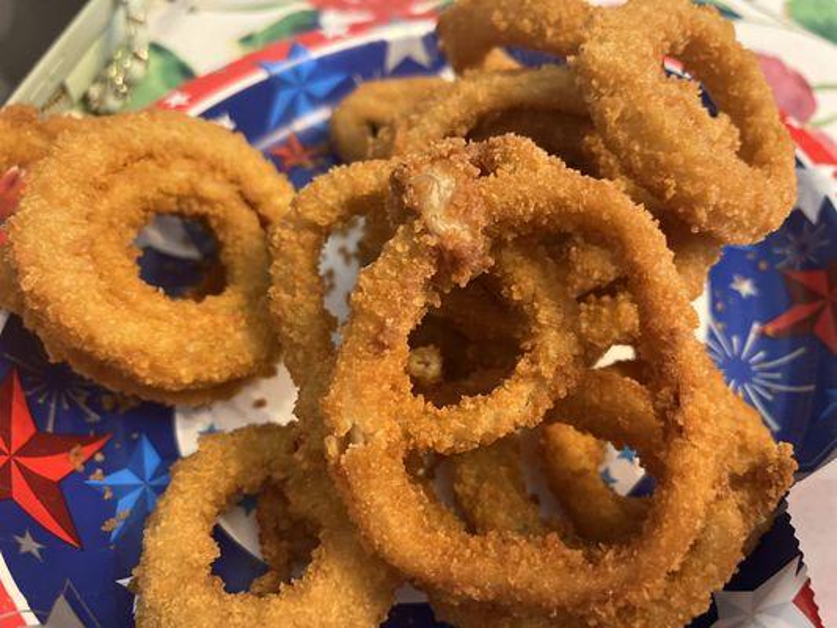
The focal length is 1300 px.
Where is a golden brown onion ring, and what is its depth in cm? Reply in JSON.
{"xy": [105, 256], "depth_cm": 29.3}
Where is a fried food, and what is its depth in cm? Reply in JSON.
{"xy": [404, 426], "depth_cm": 25.6}
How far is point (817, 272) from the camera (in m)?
0.32
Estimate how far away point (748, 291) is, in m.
0.32
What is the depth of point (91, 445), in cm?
29.4
